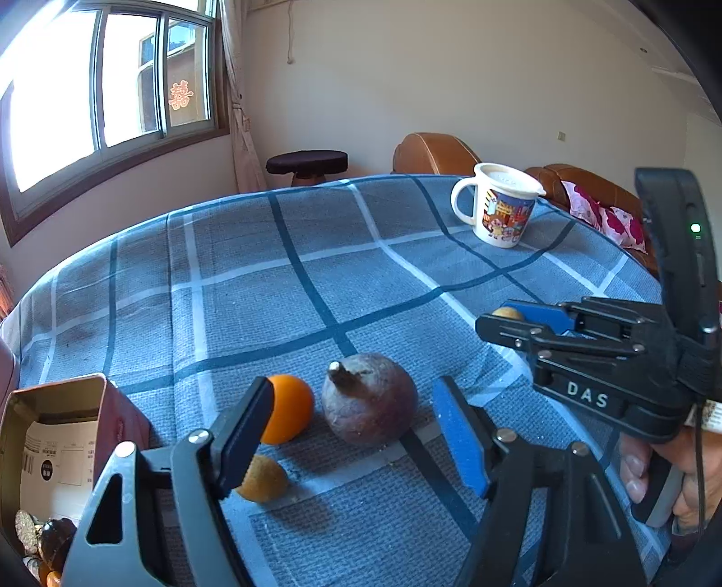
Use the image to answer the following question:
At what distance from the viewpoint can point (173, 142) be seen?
1.136 m

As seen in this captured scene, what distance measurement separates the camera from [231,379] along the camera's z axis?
0.559 feet

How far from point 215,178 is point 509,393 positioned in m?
2.139

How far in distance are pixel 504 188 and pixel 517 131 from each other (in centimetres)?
239.4

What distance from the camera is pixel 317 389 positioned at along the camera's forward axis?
0.170 meters

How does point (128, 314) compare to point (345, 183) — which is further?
point (345, 183)

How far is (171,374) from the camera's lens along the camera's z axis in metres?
0.172

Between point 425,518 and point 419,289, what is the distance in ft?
0.627

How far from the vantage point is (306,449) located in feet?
0.455

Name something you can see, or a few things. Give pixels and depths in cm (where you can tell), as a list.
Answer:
- glossy orange [287,409]: 13.1 cm
- small rough tan fruit [264,480]: 10.8 cm
- woven checked cloth [280,289]: 24.6 cm
- tin box [63,398]

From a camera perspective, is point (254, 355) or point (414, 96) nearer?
point (254, 355)

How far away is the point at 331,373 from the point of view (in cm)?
11.7

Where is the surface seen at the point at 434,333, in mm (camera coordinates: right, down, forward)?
(63, 19, 209)

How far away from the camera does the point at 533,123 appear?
64.56 inches

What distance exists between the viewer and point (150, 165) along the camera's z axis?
101.1 cm

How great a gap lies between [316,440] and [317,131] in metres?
2.408

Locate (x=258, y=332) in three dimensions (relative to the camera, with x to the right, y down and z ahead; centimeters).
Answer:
(-7.4, 1.8, 20.6)

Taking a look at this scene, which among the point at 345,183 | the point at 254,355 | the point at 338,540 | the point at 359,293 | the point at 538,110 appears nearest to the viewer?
the point at 338,540
